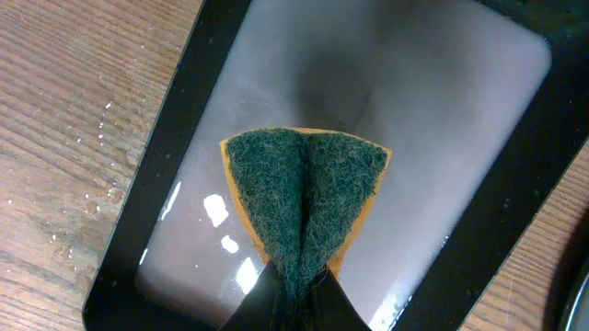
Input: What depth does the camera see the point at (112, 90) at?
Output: 17.4 cm.
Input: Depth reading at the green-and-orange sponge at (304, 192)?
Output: 9.7 cm.
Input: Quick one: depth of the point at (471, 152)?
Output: 17.9 cm.
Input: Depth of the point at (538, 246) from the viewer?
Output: 19.4 cm.
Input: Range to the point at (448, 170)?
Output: 18.1 cm.
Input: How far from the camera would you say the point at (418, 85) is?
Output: 17.2 cm.
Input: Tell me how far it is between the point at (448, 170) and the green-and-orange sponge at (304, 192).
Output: 12.4 cm.
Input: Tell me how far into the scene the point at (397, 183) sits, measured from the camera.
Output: 18.3 cm.
